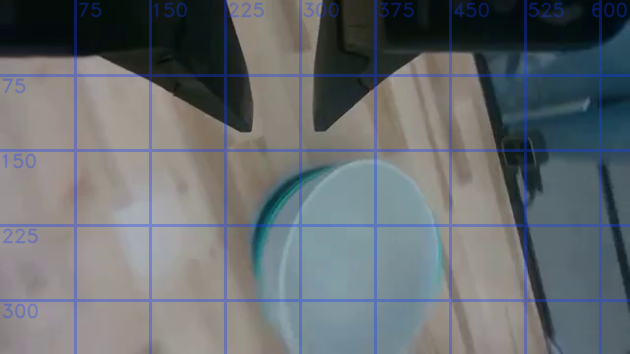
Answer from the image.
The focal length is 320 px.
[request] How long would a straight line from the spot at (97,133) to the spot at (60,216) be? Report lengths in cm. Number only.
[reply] 8.9
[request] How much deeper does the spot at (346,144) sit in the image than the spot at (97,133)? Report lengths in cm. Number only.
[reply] 7.4
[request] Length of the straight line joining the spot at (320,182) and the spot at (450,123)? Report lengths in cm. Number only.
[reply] 27.8
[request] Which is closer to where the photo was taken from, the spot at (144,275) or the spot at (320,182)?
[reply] spot at (320,182)
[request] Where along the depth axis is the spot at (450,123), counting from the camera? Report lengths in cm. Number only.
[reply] 43.1
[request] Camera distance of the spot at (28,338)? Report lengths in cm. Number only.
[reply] 30.4
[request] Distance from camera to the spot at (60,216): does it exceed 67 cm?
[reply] no
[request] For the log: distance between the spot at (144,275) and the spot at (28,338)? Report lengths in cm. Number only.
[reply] 11.3
